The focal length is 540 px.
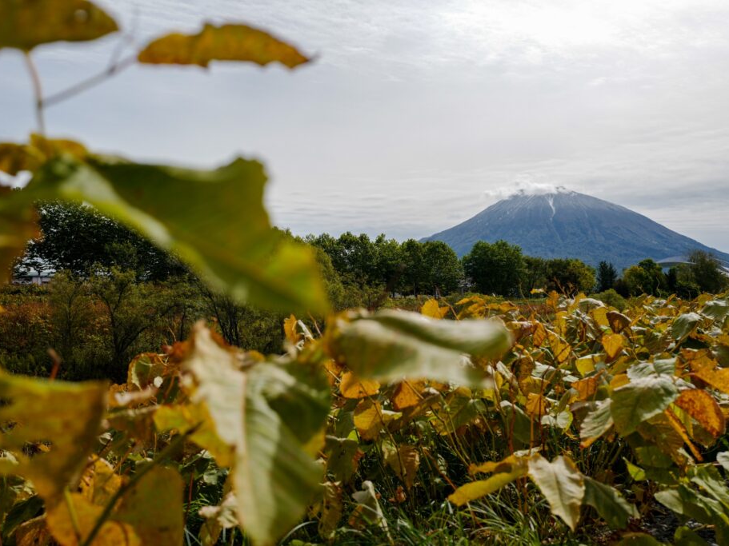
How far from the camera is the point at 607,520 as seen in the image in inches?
36.7

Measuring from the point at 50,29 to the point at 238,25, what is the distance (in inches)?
5.5

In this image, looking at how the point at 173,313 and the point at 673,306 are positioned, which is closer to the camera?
the point at 673,306

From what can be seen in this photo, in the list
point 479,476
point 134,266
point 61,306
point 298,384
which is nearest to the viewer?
point 298,384

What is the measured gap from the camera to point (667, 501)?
44.3 inches

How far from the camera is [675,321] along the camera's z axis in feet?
5.97

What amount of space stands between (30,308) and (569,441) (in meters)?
13.9

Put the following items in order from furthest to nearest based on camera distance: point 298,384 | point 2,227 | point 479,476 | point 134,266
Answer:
point 134,266, point 479,476, point 298,384, point 2,227

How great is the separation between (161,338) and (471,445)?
1160 centimetres

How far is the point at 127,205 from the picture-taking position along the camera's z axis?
1.14 ft

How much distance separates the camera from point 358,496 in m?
1.25

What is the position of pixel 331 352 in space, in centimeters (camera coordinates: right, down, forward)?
(-3, 7, 47)

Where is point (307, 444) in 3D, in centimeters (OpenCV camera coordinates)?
(-5, 15, 47)

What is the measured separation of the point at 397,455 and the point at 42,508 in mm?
889

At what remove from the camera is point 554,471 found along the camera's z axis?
932mm

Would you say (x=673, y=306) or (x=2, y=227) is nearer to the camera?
(x=2, y=227)

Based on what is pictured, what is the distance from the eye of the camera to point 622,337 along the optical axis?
1.66 m

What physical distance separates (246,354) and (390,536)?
0.93 meters

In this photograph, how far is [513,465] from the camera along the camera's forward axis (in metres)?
0.95

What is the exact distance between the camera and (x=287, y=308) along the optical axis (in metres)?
0.32

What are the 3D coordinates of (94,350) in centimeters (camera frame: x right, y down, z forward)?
(-574, 166, 1155)

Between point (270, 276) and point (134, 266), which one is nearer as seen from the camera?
point (270, 276)

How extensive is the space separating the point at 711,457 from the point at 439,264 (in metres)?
59.4
